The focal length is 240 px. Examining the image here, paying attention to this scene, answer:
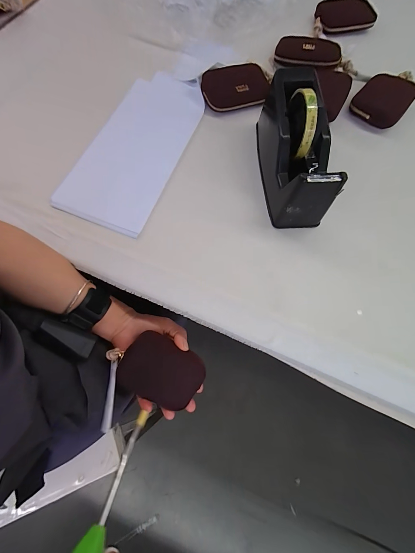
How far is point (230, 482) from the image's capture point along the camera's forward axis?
0.91 m

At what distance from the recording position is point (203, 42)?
44.4 cm

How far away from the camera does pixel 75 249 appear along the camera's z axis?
1.117ft

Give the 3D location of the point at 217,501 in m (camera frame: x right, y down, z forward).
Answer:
(0.034, 0.784, 0.894)

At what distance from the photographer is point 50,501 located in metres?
0.41

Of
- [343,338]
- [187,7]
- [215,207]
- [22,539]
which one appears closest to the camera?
[343,338]

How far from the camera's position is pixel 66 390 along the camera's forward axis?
318mm

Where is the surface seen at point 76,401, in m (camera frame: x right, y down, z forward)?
(-0.168, 0.159, 0.319)

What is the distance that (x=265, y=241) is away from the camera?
1.147ft

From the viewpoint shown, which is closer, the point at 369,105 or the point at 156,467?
the point at 369,105

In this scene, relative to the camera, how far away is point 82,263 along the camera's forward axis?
0.34m

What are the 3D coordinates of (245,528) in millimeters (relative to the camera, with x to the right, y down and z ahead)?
(130, 858, 878)

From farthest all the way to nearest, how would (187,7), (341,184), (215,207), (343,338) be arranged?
(187,7), (215,207), (343,338), (341,184)

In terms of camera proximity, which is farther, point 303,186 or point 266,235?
point 266,235

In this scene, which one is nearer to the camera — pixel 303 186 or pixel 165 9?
pixel 303 186

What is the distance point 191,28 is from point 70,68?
24.8 cm

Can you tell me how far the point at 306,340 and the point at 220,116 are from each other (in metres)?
0.39

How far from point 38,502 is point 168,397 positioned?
0.29 metres

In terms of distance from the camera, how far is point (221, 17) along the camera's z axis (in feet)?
1.55

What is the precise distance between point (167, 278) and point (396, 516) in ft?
3.90

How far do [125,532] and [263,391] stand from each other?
2.176 ft

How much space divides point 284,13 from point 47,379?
78.7 centimetres

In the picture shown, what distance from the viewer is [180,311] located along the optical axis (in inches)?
12.52
